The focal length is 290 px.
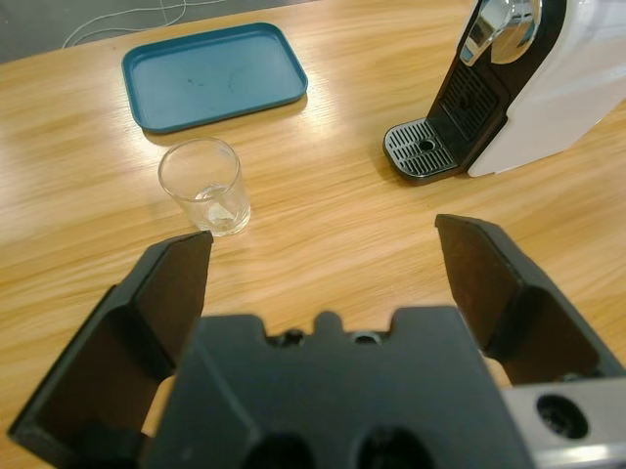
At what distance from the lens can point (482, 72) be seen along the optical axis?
0.917ft

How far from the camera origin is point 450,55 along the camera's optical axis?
0.476m

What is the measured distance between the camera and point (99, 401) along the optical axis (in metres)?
0.065

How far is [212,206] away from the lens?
10.65 inches

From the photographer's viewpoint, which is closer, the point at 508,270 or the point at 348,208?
the point at 508,270

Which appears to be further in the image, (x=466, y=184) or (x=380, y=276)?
(x=466, y=184)

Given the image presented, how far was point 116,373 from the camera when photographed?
0.233ft

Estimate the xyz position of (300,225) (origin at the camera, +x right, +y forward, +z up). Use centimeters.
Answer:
(-2.2, 34.4, 3.3)

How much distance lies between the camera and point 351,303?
0.313 m

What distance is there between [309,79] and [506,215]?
33.5 centimetres

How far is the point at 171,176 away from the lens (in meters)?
0.282

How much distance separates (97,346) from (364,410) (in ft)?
0.202

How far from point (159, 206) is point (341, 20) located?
43.4 cm

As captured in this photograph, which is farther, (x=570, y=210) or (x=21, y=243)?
(x=570, y=210)

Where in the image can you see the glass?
(202,183)

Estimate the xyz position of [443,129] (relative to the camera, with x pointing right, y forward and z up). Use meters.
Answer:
(0.155, 0.363, 0.155)

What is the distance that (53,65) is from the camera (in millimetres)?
406

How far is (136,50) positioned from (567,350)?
56.9 cm
